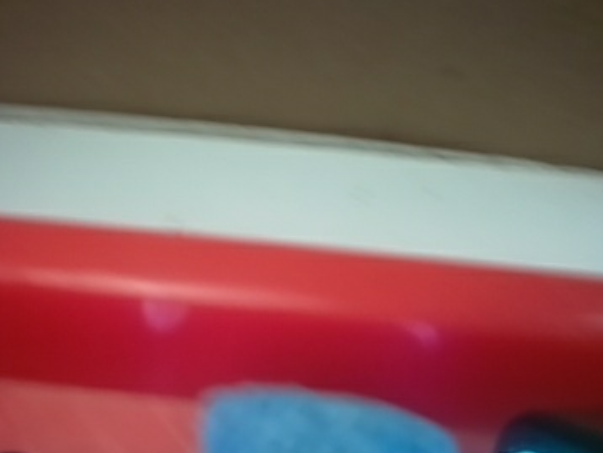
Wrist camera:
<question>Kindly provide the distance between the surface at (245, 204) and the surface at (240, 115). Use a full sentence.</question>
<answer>Taking depth into account, the surface at (245, 204) and the surface at (240, 115) are 22 millimeters apart.</answer>
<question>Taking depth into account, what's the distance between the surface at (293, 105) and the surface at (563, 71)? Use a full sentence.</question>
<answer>As the crow flies, the surface at (293, 105) to the surface at (563, 71) is 55 millimeters.</answer>
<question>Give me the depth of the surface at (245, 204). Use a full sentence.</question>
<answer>The depth of the surface at (245, 204) is 116 millimeters.</answer>
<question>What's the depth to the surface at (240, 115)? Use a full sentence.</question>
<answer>The distance between the lens and the surface at (240, 115) is 124 millimeters.</answer>
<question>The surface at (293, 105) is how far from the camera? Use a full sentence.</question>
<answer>Seen from the camera, the surface at (293, 105) lies at a depth of 122 millimeters.</answer>
